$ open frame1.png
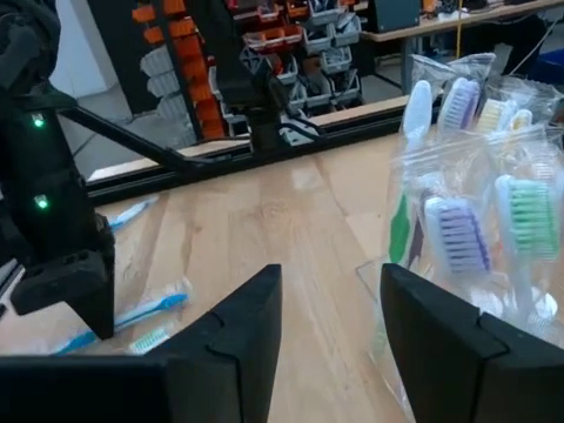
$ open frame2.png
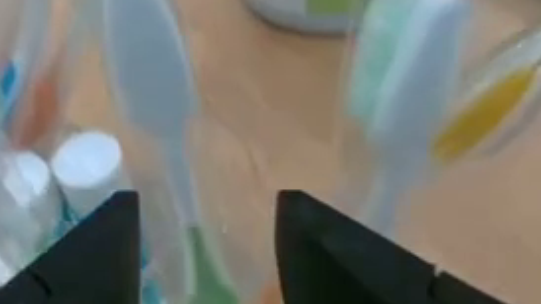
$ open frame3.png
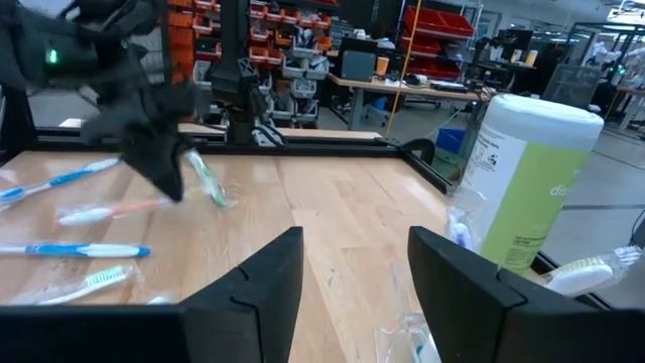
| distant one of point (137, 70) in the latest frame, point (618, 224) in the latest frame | Point (618, 224) in the latest frame. |
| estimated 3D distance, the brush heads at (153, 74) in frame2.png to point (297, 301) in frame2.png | 0.047 m. |
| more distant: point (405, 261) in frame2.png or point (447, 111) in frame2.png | Point (447, 111) in frame2.png. |
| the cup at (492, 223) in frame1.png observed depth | 0.126 m. |
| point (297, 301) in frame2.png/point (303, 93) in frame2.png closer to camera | Point (297, 301) in frame2.png. |
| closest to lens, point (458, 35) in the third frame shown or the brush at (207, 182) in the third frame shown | The brush at (207, 182) in the third frame shown. |
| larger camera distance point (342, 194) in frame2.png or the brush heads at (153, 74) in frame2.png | Point (342, 194) in frame2.png. |
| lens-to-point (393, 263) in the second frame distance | 0.082 m. |
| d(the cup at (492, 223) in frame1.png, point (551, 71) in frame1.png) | 3.100 m. |
